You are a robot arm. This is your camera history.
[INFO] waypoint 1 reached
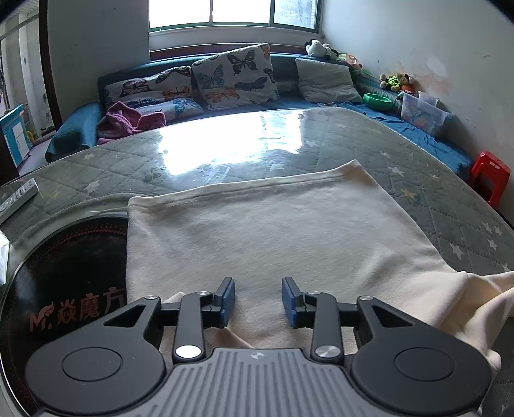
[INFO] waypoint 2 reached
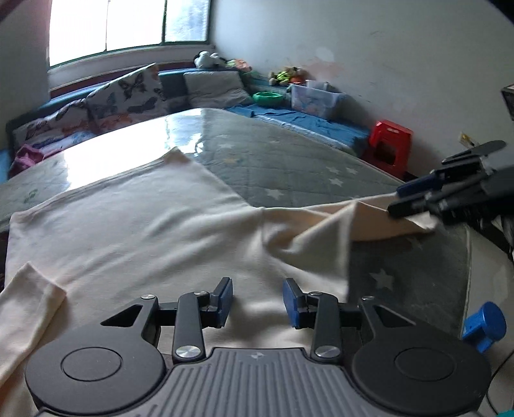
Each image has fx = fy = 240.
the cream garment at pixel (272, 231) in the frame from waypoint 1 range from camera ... 0.218 m
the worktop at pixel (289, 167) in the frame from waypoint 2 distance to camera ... 0.346 m
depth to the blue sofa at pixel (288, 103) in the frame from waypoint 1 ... 1.646 m
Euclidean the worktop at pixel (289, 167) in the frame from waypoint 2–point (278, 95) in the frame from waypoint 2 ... 1.925 m
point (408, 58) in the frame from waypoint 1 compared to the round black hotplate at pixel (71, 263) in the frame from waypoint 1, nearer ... the round black hotplate at pixel (71, 263) in the frame from waypoint 1
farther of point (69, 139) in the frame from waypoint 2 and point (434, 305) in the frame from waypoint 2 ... point (69, 139) in the frame from waypoint 2
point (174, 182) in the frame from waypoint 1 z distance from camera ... 0.275 m
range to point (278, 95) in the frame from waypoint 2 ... 1.927 m
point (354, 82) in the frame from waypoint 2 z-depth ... 1.691 m
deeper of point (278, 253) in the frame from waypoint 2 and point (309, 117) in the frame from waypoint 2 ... point (309, 117) in the frame from waypoint 2
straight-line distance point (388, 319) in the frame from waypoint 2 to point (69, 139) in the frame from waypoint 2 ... 1.732 m
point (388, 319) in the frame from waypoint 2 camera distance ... 0.078 m
